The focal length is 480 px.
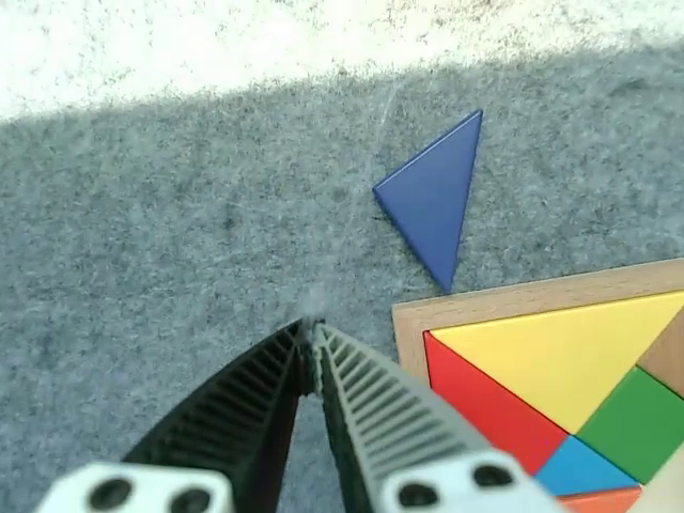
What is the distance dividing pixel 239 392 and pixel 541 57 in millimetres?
153

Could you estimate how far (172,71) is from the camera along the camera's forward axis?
0.180 m

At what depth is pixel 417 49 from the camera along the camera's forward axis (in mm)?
175

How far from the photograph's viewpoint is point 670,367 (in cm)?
17.7

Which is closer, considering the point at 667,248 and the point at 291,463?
the point at 667,248

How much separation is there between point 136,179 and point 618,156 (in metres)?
0.180

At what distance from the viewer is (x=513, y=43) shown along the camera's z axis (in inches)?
6.74

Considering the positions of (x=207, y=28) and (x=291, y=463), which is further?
(x=291, y=463)

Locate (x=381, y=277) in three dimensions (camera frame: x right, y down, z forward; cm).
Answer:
(1.5, 0.8, 18.8)

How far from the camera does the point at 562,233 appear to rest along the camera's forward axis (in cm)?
18.1

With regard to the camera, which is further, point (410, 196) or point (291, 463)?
point (291, 463)

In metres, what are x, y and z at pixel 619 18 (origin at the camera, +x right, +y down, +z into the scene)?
(0.096, -0.083, 0.167)

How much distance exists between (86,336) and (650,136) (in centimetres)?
23.0

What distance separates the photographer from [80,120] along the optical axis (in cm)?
18.5

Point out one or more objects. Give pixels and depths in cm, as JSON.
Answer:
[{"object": "tray", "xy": [412, 316], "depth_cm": 18.2}]

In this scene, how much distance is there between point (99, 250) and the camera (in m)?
0.193

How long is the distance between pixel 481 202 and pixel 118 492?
150mm

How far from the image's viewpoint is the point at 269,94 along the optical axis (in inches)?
7.08
